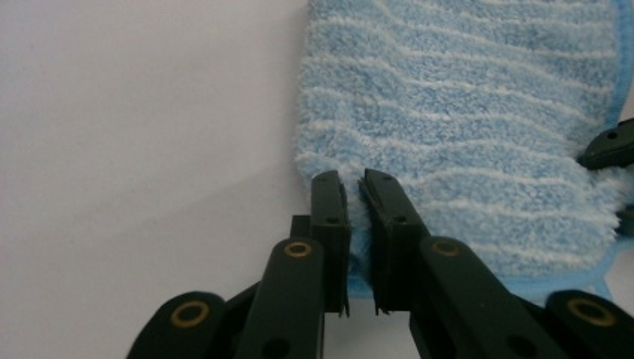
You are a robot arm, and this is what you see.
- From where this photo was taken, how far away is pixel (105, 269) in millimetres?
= 107
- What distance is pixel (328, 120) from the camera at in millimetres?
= 112
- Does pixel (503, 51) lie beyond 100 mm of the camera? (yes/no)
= yes
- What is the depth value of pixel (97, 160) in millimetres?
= 119
